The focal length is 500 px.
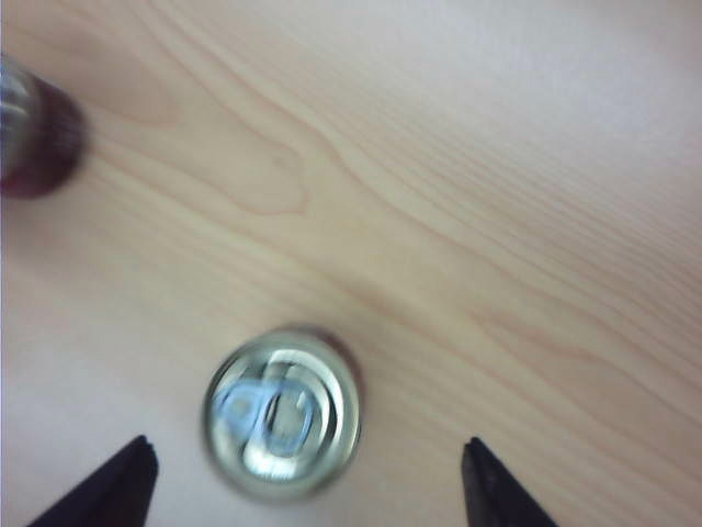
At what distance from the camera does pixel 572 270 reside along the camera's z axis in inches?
8.01

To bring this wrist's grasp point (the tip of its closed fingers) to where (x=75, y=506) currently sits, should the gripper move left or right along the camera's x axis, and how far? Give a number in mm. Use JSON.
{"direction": "left", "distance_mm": 34}

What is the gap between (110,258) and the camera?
8.32 inches

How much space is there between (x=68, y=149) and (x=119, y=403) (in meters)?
0.107

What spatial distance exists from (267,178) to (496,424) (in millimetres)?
139

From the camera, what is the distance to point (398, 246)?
0.207 metres

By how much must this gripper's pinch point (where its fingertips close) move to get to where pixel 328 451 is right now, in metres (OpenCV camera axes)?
(-0.001, 0.027, 0.074)

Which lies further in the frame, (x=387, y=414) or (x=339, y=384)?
(x=387, y=414)

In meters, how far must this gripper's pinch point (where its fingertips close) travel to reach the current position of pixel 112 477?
0.034

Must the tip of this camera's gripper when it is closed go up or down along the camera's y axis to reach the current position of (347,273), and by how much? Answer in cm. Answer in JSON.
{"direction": "up", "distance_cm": 3.2}

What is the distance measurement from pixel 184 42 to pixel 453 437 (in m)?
0.199

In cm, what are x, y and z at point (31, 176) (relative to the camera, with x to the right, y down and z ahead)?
(-12.8, -3.4, 19.7)

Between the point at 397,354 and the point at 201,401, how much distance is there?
0.084m

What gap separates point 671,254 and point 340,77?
0.502 feet

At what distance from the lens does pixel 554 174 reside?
205 millimetres

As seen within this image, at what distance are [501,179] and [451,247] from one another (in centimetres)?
3.5

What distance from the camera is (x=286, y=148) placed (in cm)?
20.9

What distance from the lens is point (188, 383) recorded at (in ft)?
0.687

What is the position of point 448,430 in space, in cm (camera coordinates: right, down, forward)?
(3.7, 6.9, 20.5)

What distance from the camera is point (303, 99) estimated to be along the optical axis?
0.210m

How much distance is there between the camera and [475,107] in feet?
0.677

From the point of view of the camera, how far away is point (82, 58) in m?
0.214

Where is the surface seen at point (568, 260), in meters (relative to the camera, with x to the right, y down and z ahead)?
(0.086, 0.000, 0.204)

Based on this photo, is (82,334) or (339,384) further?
(82,334)
